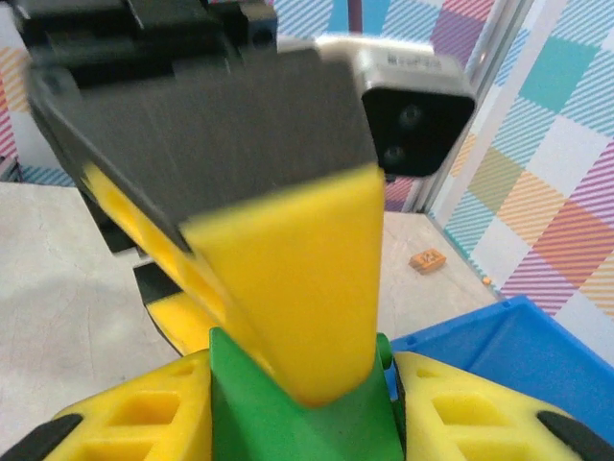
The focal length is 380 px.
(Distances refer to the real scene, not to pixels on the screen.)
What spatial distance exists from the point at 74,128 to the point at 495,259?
0.668m

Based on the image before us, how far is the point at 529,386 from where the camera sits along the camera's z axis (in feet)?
1.257

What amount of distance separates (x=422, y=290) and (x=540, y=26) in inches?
17.37

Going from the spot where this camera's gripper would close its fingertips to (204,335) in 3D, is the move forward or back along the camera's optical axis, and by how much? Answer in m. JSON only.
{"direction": "forward", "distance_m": 0.027}

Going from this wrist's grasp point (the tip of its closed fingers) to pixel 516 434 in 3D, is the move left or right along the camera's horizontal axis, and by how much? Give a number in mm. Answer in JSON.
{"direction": "right", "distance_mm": 31}

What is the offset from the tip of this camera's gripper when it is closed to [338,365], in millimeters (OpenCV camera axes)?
(5, -11, -25)

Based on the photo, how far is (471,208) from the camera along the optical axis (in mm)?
677

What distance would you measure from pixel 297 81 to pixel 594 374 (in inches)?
16.08

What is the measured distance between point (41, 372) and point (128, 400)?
0.329 meters

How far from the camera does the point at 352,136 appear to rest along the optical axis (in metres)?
0.067

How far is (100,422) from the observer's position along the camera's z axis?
6.1 centimetres

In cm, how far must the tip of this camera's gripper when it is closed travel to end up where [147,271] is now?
7.3

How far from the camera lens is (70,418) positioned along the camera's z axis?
0.204 feet

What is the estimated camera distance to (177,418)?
0.062 meters

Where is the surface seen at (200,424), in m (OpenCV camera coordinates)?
(-0.017, 0.032, 0.063)

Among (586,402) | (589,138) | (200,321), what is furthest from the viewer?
(589,138)

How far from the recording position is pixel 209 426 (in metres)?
0.069

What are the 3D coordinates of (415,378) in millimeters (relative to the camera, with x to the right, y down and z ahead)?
(23, 29, 75)

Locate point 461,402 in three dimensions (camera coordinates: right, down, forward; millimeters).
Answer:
(30, 32, 70)

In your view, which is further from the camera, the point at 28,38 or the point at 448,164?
the point at 448,164

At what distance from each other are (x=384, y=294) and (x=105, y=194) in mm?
478

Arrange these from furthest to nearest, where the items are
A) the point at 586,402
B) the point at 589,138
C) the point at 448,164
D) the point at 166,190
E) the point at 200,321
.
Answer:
the point at 448,164
the point at 589,138
the point at 586,402
the point at 200,321
the point at 166,190

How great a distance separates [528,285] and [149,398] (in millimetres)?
614

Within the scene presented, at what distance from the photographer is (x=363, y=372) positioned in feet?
0.233

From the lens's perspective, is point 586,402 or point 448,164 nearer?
point 586,402

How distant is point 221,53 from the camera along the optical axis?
9.1 cm

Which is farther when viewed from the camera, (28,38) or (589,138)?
(589,138)
